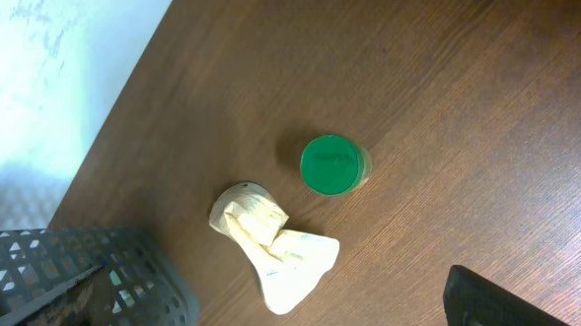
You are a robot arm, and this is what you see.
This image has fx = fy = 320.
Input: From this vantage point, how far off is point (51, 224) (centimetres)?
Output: 66.4
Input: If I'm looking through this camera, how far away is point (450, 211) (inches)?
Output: 14.8
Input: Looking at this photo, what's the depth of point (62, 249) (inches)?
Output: 16.3
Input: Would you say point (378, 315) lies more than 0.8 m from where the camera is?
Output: No.
